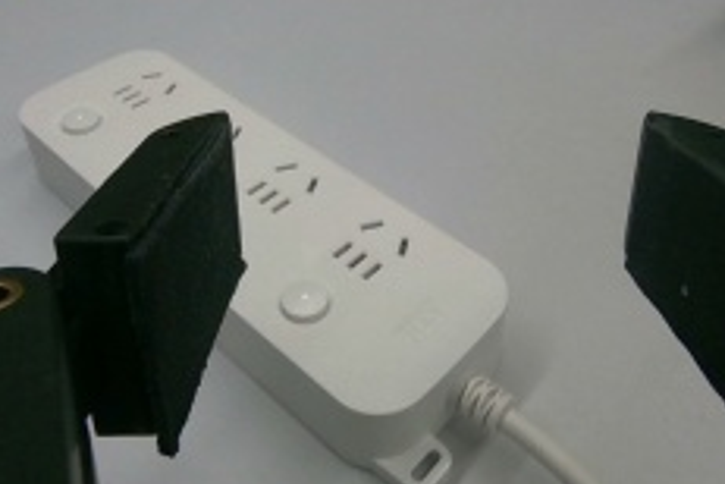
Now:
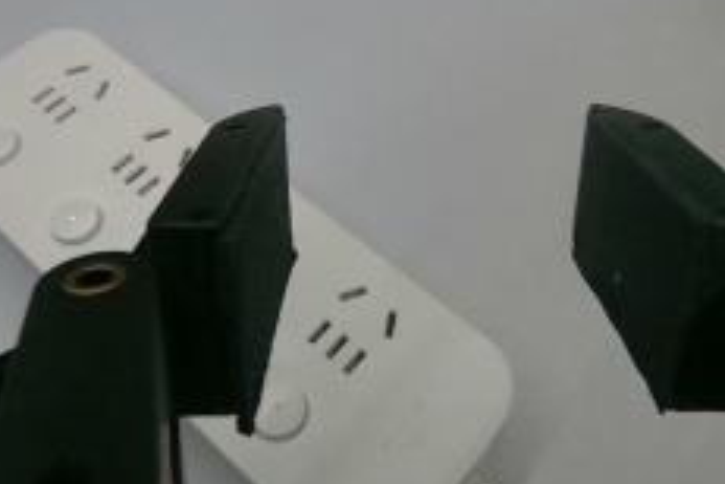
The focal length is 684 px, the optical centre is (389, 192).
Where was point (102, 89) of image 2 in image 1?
[170, 88]
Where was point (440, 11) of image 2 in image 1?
[451, 65]
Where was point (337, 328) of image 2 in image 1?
[358, 248]
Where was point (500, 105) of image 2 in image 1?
[501, 130]
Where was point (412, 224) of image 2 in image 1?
[424, 210]
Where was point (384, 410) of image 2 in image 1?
[396, 304]
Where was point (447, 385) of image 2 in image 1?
[451, 290]
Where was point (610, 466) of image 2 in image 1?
[600, 392]
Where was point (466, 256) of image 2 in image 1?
[470, 233]
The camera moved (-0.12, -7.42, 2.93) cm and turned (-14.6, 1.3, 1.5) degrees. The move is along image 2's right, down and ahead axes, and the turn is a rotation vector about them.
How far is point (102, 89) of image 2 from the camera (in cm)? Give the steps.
In image 1: (170, 88)
Lens distortion: small
With the camera's turn undone = (170, 88) rotated by (14.6, -1.3, -1.5) degrees = (130, -97)
Parallax in y = -97 - 89 = -186 px
Pixels from centre = -97 - 192 = -289 px
Depth = (focal length × move down - pixels from centre × move ahead) / parallax = (684 × (-7.42) - (-289) × 2.93) / (-186) = (-5075.28 - (-846.77)) / (-186) = -4228.51 / (-186) = 22.7 cm
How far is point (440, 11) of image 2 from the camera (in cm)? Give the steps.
In image 1: (451, 65)
Lens distortion: small
With the camera's turn undone = (451, 65) rotated by (14.6, -1.3, -1.5) degrees = (434, -130)
Parallax in y = -130 - 11 = -141 px
Pixels from centre = -130 - 192 = -322 px
Depth = (focal length × move down - pixels from centre × move ahead) / parallax = (684 × (-7.42) - (-322) × 2.93) / (-141) = (-5075.28 - (-943.46)) / (-141) = -4131.82 / (-141) = 29.3 cm
